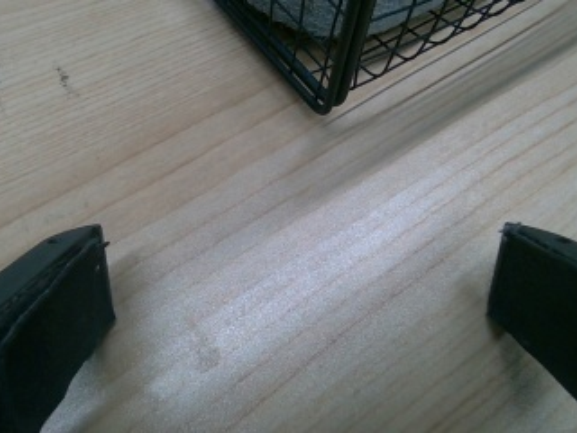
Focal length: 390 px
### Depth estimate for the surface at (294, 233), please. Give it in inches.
About 4.2 in.

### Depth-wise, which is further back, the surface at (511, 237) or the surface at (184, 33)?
The farther one is the surface at (184, 33).

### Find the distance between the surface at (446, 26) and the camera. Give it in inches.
Around 5.6 in.

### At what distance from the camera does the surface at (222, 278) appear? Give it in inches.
The surface at (222, 278) sits about 3.9 in away.

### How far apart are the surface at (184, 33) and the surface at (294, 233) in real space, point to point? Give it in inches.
Roughly 3.4 in.

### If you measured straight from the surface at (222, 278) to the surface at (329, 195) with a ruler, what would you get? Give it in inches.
Around 1.5 in.

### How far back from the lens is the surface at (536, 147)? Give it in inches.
Its depth is about 4.8 in.

